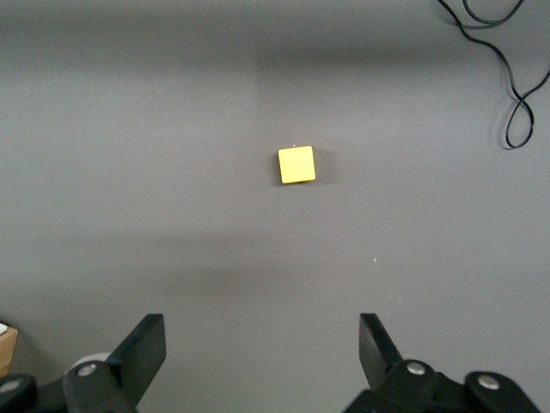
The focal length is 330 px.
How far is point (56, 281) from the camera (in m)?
0.63
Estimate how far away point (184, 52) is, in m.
0.53
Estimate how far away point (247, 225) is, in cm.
57.5
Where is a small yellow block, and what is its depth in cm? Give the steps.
Position in the image: (296, 163)
Edges: (294, 147), (299, 182)
Size in the image = √((299 − 294)² + (182 − 147)²) = 35 px
Physical size ≈ 5.3 cm
Distance = focal length × physical size ÷ size in the image = 330 × 5.3 ÷ 35 = 50.0 cm
